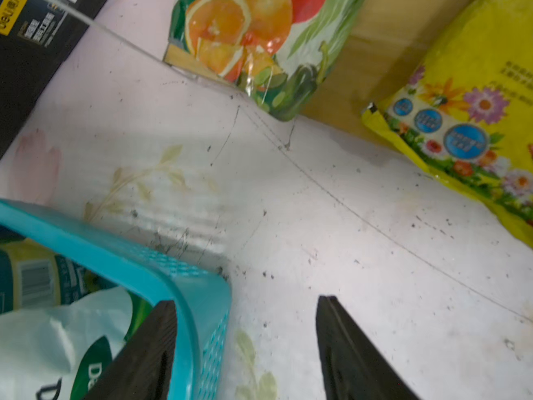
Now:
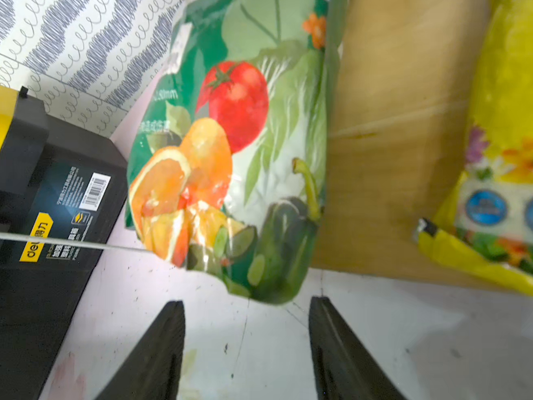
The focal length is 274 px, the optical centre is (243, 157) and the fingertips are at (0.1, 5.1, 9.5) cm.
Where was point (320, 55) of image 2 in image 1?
out of view
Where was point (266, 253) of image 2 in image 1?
[287, 92]
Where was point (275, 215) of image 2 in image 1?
[299, 72]
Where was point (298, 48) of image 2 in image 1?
out of view
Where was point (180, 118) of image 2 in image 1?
out of view
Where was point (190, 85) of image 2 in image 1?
out of view
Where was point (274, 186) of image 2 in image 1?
[305, 54]
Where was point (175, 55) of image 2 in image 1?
out of view
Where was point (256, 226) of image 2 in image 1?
[288, 74]
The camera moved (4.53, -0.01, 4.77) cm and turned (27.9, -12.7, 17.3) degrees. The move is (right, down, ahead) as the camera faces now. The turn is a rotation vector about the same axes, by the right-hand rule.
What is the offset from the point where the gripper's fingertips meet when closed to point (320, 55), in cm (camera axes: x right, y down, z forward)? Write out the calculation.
Match in image 1: out of view, so can't triangulate
Estimated depth ≈ 9.9 cm
Right of the camera ≈ 2.8 cm
Down from the camera ≈ -3.4 cm
Offset = (right, down, depth) - fingertips = (2.8, -3.4, 9.9) - (0.1, 5.1, 9.5) = (2.7, -8.5, 0.4) cm
Is that point where the fingertips would close? no
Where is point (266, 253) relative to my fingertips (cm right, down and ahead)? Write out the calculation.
Match in image 1: (287, 92)
Lens distortion: small
Without the rotation = (287, 92) rotated by (-27.9, 12.7, -17.3) degrees = (350, 206)
Disparity in x = 350 - 266 = 84 px
Pixels from centre = 350 - 243 = 107 px
Depth = (focal length × move right - pixels from centre × move ahead) / disparity = (274 × 4.53 - 107 × 4.77) / 84 = (1241.22 - 510.39) / 84 = 730.83 / 84 = 8.7 cm
Right of the camera ≈ 0.7 cm
Down from the camera ≈ 2.8 cm
Offset = (right, down, depth) - fingertips = (0.7, 2.8, 8.7) - (0.1, 5.1, 9.5) = (0.6, -2.3, -0.8) cm
Is that point where the fingertips would close? no
